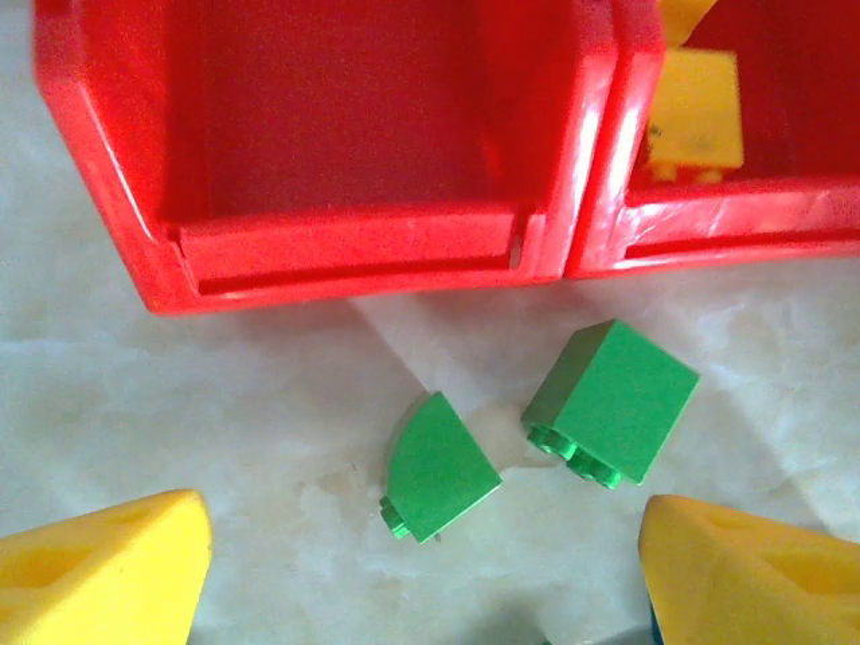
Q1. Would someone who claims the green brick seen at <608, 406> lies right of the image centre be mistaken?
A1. No.

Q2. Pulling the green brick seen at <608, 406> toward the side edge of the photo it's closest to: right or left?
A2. Right.

